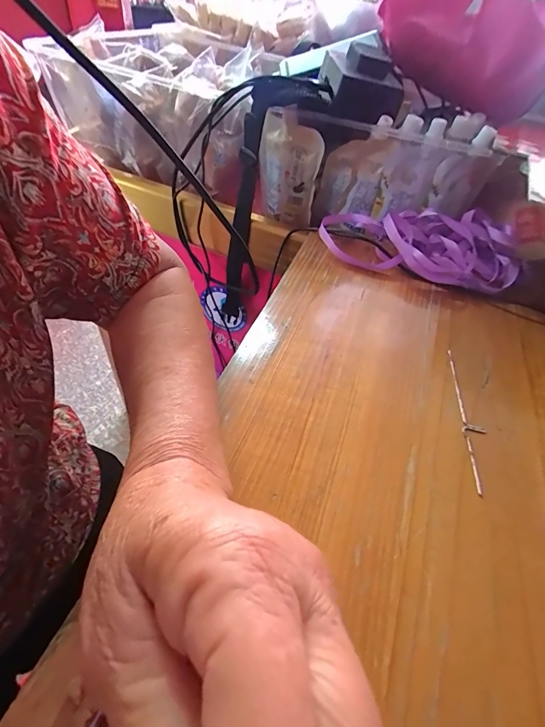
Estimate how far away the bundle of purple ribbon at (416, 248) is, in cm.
39.8
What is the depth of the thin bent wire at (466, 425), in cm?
25.9
